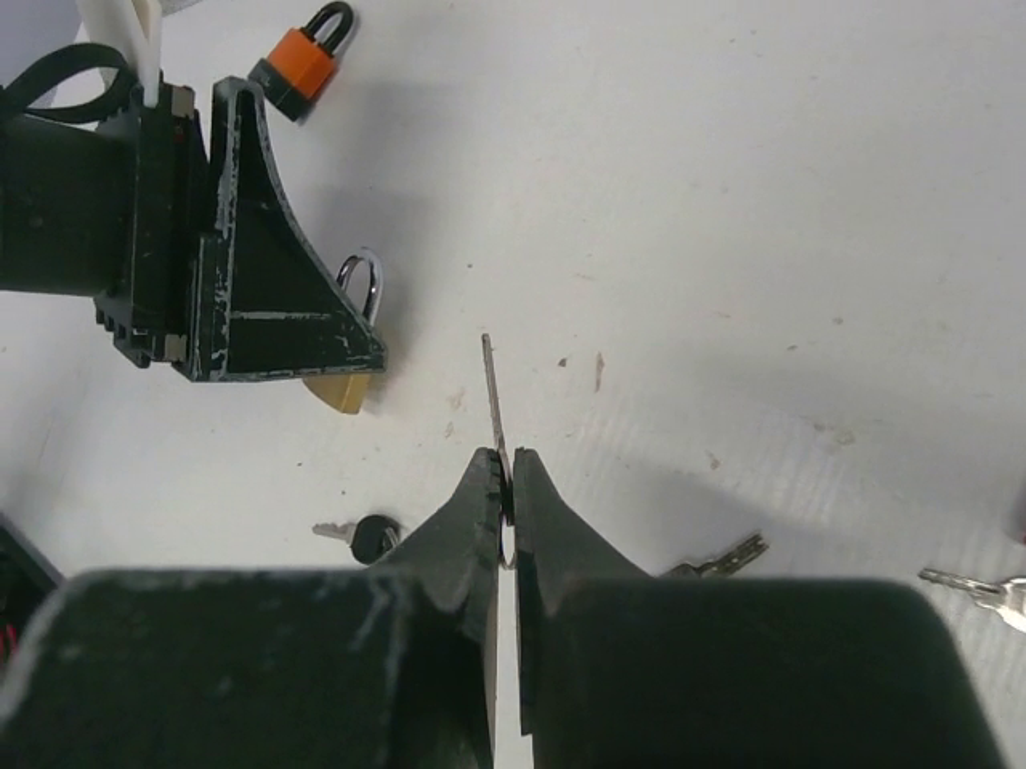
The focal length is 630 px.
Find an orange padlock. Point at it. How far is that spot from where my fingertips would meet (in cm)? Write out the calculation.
Where the fingertips would meet: at (509, 463), depth ≈ 14.9 cm
Orange padlock: at (300, 64), depth ≈ 35.2 cm
Forward = object depth − fingertip depth = 35.2 − 14.9 = 20.3 cm
Right of the fingertips ≈ -12.1 cm
Down from the fingertips ≈ -20.2 cm
Straight-line distance = √(forward² + right² + down²) = √(20.3² + (-12.1)² + (-20.2)²) = 31.1 cm
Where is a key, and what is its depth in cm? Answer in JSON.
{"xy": [999, 596], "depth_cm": 17.2}
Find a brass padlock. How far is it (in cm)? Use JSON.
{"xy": [343, 391], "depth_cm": 28.3}
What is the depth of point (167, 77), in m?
0.465
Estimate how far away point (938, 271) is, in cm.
19.4
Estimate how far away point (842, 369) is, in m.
0.202
